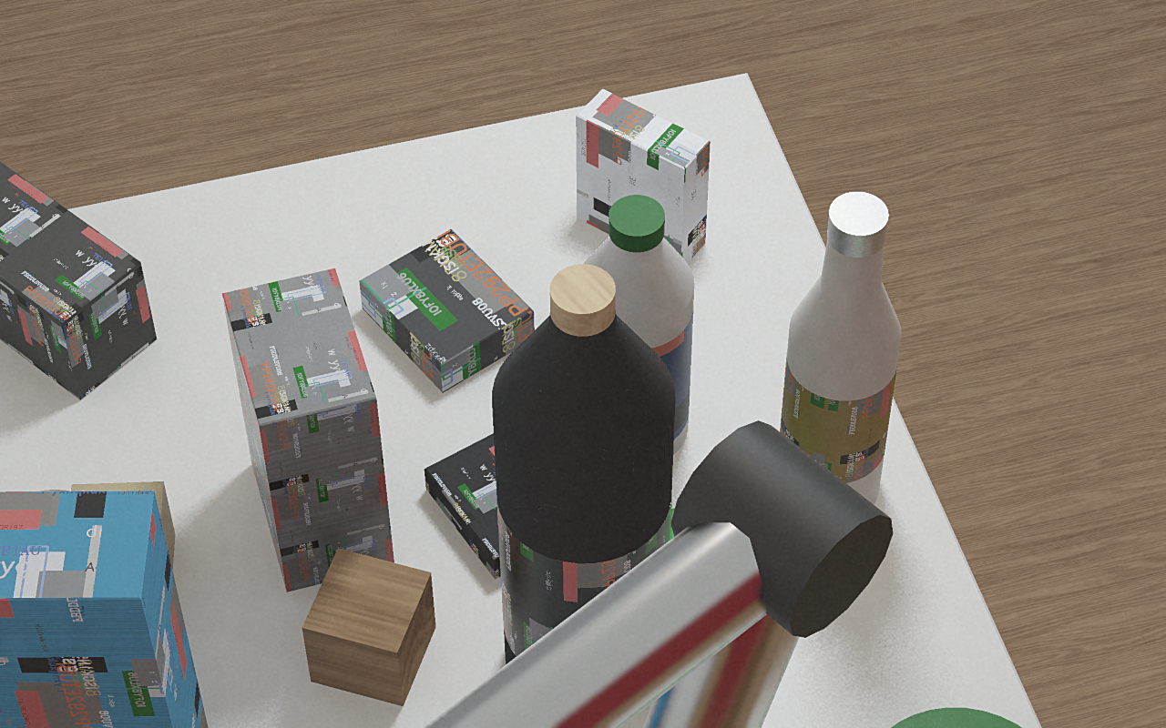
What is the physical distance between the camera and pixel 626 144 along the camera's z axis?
153.6cm

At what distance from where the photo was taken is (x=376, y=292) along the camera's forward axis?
154.5 centimetres

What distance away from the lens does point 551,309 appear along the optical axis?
3.860ft

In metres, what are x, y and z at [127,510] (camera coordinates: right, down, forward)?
(-0.213, 0.069, 1.203)

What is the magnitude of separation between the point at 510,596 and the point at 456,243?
1.024 feet

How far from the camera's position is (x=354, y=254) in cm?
160.1

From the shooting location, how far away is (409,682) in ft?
4.579

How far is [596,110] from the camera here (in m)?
1.549

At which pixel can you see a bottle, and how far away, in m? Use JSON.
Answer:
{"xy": [844, 350], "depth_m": 1.355}

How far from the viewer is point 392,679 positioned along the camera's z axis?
1376 mm

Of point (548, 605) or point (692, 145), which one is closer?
point (548, 605)

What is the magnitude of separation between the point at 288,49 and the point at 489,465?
1515 mm

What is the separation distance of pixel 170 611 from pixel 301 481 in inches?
5.38

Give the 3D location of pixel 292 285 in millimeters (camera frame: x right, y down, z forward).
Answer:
(-156, -42, 1382)

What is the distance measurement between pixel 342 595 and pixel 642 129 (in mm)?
351

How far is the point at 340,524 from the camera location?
1.408 m

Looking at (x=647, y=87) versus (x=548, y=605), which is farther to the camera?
(x=647, y=87)

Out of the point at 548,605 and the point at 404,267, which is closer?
the point at 548,605

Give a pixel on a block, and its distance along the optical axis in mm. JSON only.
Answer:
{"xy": [370, 627], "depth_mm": 1363}
